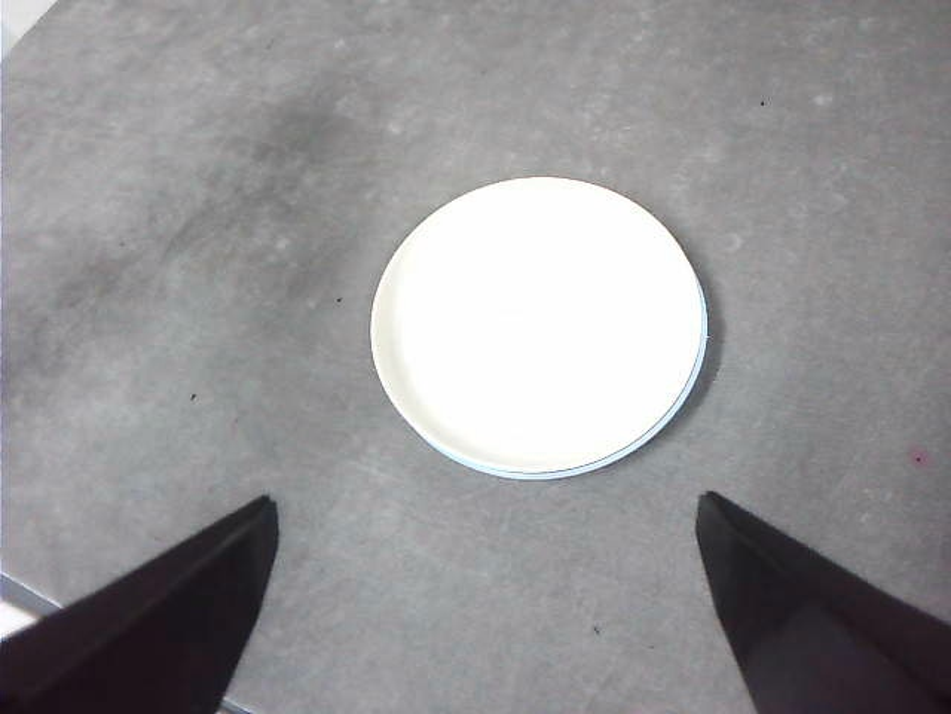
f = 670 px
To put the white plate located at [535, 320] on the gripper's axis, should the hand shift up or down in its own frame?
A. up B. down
B
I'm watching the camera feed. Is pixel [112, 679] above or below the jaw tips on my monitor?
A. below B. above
A
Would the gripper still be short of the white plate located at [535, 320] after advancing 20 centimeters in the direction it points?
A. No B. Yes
B
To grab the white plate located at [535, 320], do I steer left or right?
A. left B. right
B
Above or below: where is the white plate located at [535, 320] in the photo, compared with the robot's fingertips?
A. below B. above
B
